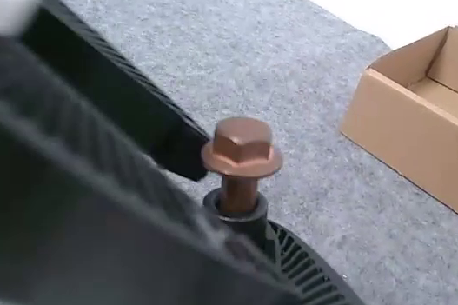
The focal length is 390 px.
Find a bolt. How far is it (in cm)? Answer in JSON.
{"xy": [241, 152], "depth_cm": 9.1}
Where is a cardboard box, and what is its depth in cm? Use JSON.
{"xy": [435, 110], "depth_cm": 28.9}
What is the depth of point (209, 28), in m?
0.461
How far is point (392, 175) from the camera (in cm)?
33.1
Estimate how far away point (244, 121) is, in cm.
9.6
